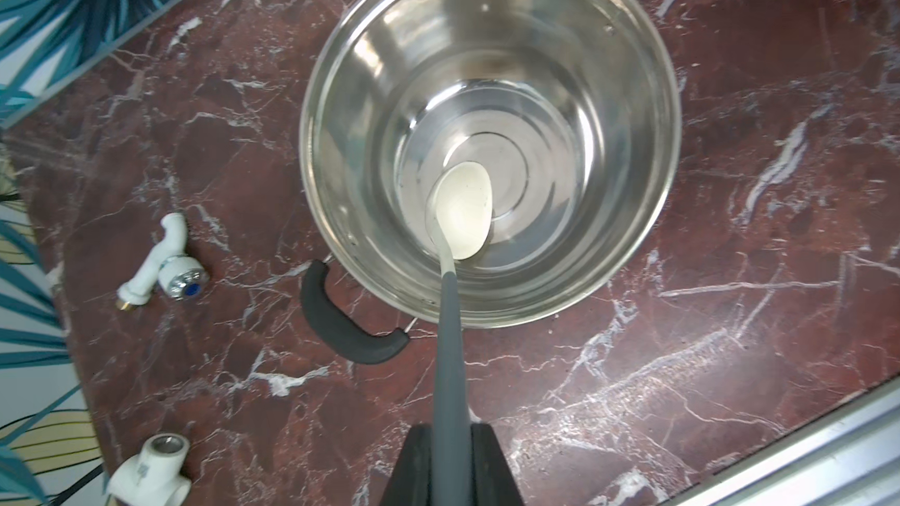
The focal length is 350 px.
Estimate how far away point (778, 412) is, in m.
0.297
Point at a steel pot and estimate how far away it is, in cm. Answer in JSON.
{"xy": [489, 133], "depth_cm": 35.9}
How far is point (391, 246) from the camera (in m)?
0.307
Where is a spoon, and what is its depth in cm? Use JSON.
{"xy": [464, 209], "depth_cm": 29.8}
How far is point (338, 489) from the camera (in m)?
0.343
